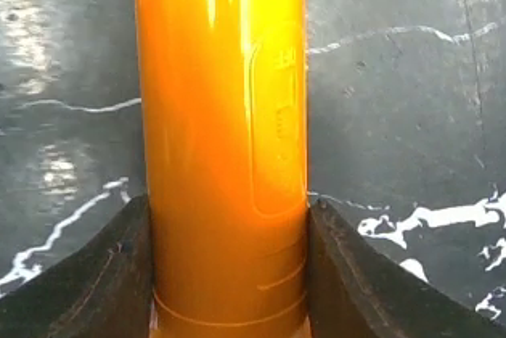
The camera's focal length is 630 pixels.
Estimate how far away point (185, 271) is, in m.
0.12
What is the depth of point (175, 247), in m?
0.12
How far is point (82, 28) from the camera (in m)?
0.18
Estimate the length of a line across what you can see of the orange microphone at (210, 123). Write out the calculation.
Real span ~ 3.2 cm
Opposite edges: (144, 125), (306, 121)
Span in the image = sqrt((306 - 144)**2 + (125 - 121)**2) = 162 px
